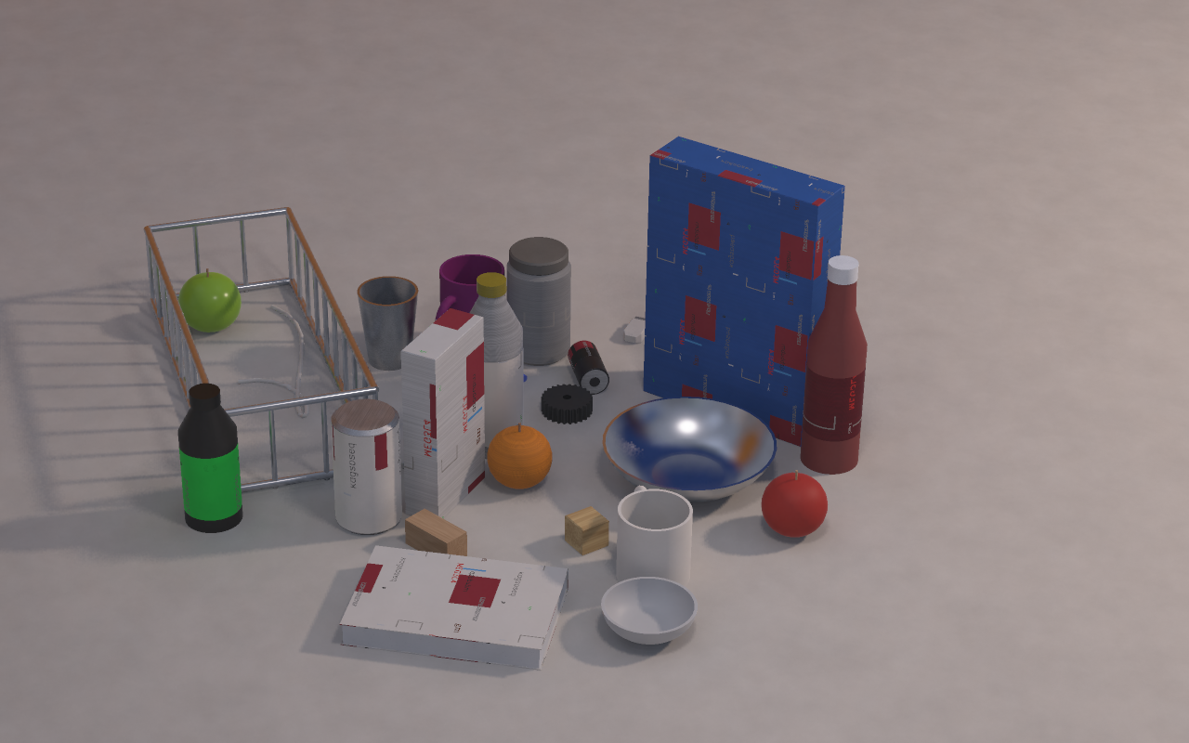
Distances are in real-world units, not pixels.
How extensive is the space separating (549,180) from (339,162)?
0.269m

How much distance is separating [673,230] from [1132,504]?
0.543m

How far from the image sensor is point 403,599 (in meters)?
2.368

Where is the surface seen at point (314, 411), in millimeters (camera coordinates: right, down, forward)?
(-297, 43, 2694)

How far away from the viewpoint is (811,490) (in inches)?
97.54

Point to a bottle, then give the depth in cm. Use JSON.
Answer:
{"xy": [209, 463], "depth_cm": 245.7}

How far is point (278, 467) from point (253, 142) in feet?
2.517

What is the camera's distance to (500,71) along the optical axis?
344.8cm

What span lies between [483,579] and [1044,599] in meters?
0.536

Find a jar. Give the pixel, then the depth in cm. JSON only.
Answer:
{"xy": [541, 297], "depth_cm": 273.1}

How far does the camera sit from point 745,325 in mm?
2619

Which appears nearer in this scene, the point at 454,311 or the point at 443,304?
the point at 454,311

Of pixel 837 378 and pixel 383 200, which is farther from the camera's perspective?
pixel 383 200

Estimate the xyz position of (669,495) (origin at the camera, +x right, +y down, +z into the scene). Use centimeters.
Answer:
(7.2, 11.9, 243.7)

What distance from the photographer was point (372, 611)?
235.1 cm

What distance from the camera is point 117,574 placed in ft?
7.994

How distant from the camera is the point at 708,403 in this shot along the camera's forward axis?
264.5cm

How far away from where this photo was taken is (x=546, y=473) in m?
2.560

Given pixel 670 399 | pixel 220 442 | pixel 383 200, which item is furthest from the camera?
pixel 383 200
